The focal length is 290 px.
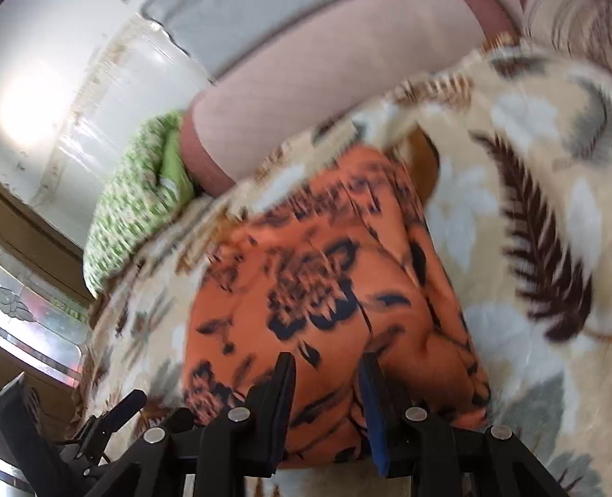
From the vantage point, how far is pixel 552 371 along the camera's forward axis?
98 millimetres

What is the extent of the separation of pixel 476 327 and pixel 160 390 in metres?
0.38

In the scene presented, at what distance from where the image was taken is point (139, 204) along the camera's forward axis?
22.27 inches

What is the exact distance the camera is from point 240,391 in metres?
0.16

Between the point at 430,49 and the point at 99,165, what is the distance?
1136 mm

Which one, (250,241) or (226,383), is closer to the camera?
(226,383)

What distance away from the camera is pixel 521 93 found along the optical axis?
23.8 cm

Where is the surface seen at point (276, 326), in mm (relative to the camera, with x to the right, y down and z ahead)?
(-20, 51, 184)

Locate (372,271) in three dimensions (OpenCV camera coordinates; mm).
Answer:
(39, 13, 161)

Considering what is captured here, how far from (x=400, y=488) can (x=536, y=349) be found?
112 millimetres

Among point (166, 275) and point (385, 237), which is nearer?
point (385, 237)

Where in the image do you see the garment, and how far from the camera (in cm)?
[318,292], 17.9 cm

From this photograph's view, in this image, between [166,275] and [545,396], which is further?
[166,275]

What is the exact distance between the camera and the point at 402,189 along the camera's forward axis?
224mm

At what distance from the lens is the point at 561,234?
0.459ft

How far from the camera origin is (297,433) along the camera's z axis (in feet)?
0.39

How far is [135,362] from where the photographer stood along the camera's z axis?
0.41m

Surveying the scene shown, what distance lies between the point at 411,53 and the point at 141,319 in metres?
0.73
